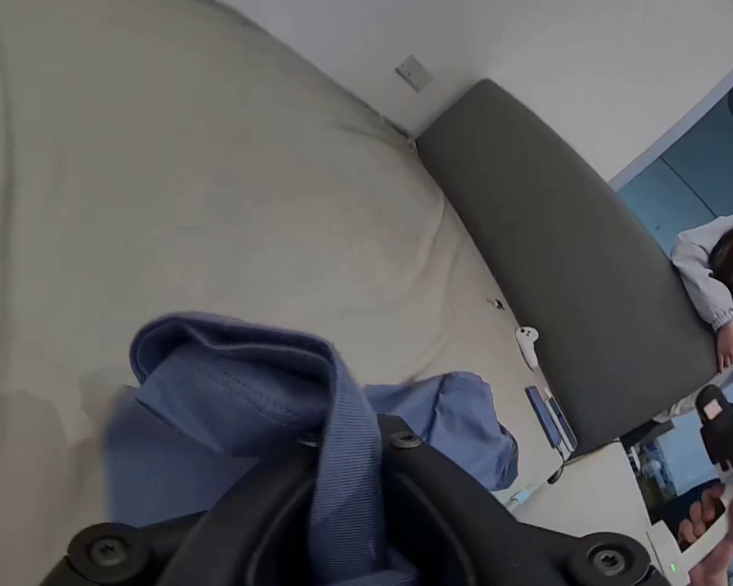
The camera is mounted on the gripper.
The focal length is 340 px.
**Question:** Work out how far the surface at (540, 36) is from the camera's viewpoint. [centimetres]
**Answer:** 116.7 centimetres.

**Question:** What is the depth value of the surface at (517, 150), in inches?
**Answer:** 43.8 inches from the camera.

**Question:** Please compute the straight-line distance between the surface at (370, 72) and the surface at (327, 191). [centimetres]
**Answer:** Estimated: 99.7 centimetres.

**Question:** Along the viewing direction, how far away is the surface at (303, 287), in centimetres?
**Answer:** Roughly 40.0 centimetres from the viewpoint.

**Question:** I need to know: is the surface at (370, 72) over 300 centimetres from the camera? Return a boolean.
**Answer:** False

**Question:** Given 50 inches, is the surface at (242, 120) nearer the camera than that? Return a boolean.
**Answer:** True

